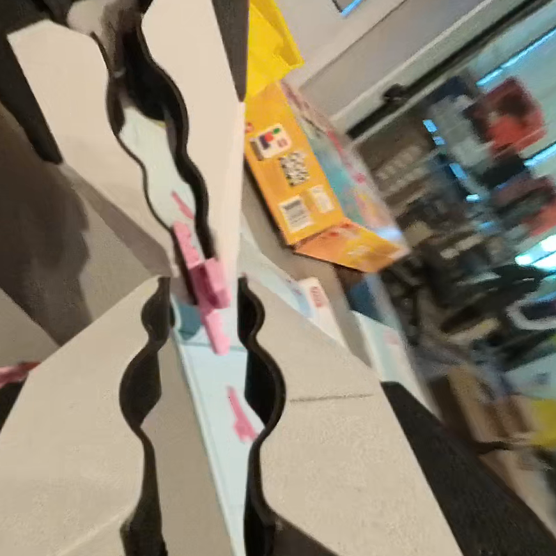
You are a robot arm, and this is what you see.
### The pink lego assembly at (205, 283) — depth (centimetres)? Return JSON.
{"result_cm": 17.0}

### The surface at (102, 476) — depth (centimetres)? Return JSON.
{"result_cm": 7.1}

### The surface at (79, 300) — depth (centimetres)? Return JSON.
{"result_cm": 23.8}

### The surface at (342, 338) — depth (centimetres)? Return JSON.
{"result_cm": 51.3}

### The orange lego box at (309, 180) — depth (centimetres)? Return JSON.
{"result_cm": 51.3}

